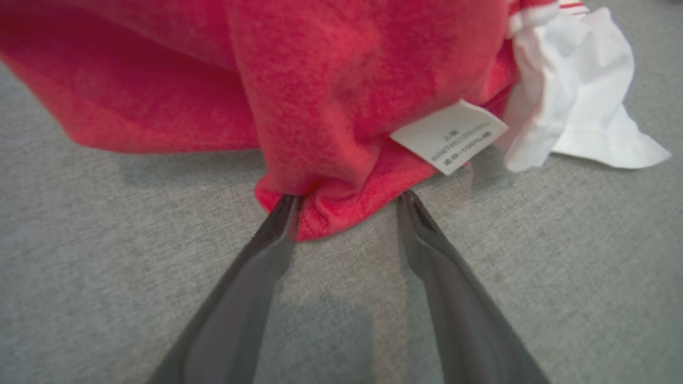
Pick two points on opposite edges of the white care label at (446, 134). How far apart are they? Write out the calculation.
Real span ≈ 2.5 cm
Edge pixels: (418, 156), (482, 108)
Span in the image = √((482 - 418)² + (156 - 108)²) = 80 px
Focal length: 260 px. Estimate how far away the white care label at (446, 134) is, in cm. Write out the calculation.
Distance from the camera = focal length · real span / span in the image = 260 · 2.5 / 80 = 8.1 cm
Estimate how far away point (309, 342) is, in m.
0.081
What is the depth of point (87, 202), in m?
0.088
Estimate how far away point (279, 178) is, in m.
0.080
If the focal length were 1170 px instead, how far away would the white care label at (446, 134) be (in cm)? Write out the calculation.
Distance from the camera = focal length · real span / span in the image = 1170 · 2.5 / 80 = 36.6 cm
